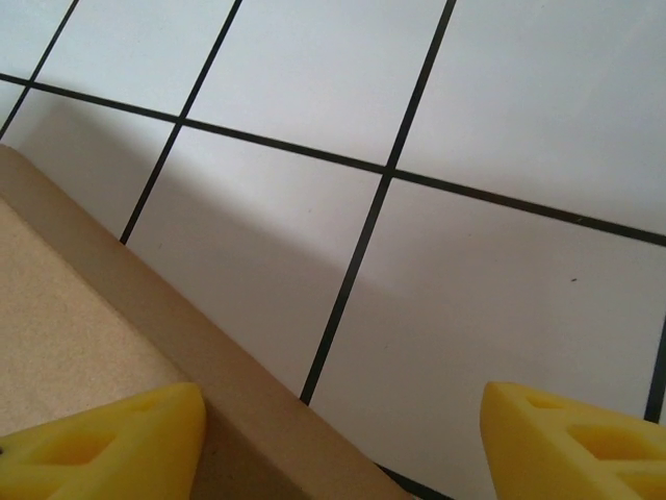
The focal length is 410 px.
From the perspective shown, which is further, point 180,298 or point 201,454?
point 180,298

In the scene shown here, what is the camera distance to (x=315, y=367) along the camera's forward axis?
144 millimetres

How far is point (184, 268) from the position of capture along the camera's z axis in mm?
166

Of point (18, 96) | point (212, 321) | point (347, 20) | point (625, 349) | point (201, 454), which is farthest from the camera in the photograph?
point (18, 96)

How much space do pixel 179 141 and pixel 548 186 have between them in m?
0.152

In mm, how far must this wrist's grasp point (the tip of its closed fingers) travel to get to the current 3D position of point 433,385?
52

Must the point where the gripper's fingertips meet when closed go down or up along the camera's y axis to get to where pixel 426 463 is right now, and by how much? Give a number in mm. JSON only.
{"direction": "down", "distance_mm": 31}

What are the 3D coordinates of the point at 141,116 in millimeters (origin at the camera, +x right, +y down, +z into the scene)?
(-90, -65, 192)

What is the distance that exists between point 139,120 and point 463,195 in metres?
0.150

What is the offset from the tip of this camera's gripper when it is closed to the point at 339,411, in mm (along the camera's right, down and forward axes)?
(0, 19, 45)

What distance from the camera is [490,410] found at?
0.088m

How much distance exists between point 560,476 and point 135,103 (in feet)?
0.700

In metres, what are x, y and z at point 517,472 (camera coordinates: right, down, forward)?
(0.035, 0.041, 0.076)

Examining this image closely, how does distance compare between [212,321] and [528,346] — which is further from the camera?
[212,321]

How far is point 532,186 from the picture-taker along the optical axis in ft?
0.473

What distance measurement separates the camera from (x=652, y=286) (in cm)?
12.8

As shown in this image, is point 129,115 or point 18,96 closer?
point 129,115

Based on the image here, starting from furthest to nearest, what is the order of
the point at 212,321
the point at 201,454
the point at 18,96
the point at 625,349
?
the point at 18,96
the point at 212,321
the point at 625,349
the point at 201,454

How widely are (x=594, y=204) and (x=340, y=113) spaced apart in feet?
0.327

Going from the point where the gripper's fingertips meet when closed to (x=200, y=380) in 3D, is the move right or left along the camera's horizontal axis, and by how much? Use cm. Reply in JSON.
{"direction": "left", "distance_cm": 3.4}

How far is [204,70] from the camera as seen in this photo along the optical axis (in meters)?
0.191

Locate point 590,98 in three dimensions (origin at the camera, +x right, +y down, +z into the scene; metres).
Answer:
(0.094, -0.057, 0.148)

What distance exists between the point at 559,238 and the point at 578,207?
0.013m

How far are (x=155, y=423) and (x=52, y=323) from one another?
0.060 meters

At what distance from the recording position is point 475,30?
0.165 metres

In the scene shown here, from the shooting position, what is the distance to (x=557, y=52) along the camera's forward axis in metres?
0.155

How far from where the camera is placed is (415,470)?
0.423 feet
